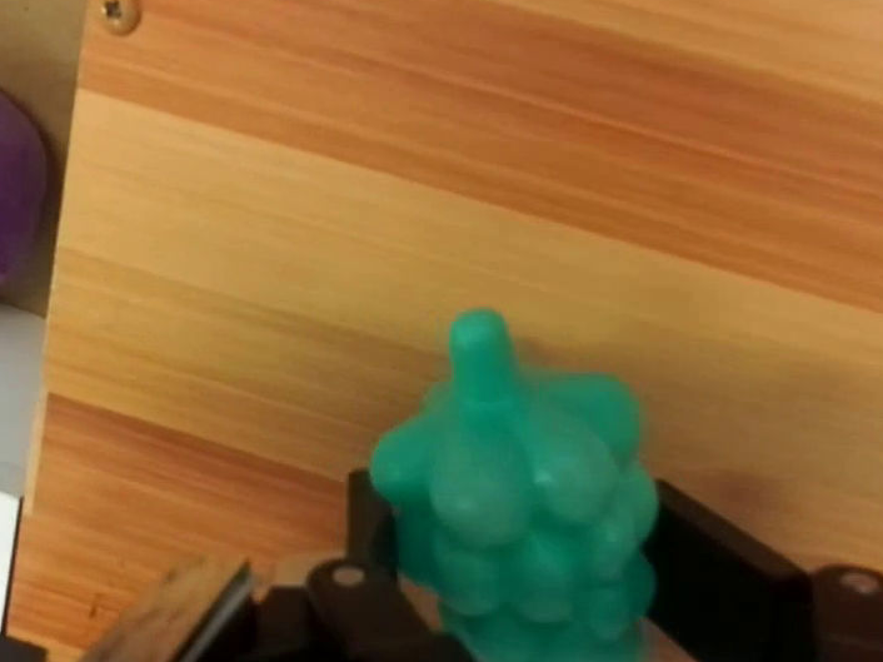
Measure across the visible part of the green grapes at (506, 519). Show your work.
True span ≈ 4.0 cm
Edge pixels: (396, 516), (651, 524)
Apparent span = sqrt((651 - 396)^2 + (524 - 516)^2) = 255 px
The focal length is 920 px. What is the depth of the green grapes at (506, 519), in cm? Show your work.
Depth = focal length * true span / apparent span = 920 * 4.0 / 255 = 14.4 cm
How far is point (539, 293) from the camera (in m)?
0.17
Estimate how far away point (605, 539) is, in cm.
14.0
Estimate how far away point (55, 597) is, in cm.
20.5
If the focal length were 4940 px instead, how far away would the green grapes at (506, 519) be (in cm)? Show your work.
Depth = focal length * true span / apparent span = 4940 * 4.0 / 255 = 77.5 cm
